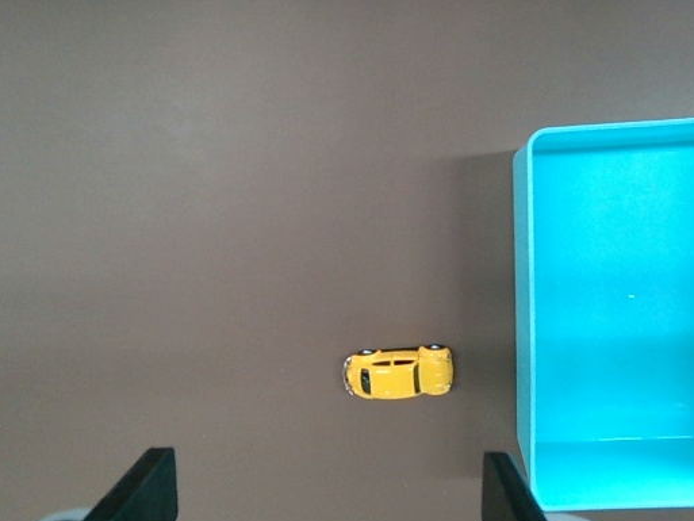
[request] So how far away from us is the bin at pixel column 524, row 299 in this picture in centimetres? Reply in plain English.
[reply] Estimated at 45.1 cm.
[request] Work out how far the car is from the camera's viewpoint. Answer in centimetres. Reply in plain English.
[reply] It's about 50.2 cm away.
[request] how to center the jaws on the bin? left or right, up or down, how much
Answer in centimetres. Reply in plain English.
[reply] Needs 14.8 cm right and 0.3 cm up to point at the bin.
[request] quick check: the car left or right of the tool tip
Reply in plain English.
[reply] Right, as far as I can tell.
